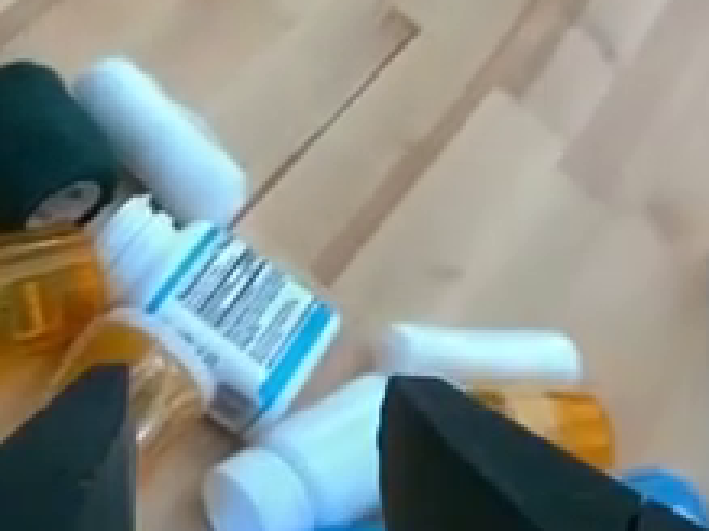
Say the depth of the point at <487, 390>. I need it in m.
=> approximately 0.393 metres
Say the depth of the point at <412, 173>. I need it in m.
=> approximately 0.480 metres
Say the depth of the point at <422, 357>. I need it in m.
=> approximately 0.398 metres
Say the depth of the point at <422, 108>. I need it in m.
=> approximately 0.504 metres
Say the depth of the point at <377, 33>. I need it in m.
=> approximately 0.513 metres
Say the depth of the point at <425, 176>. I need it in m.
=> approximately 0.482 metres
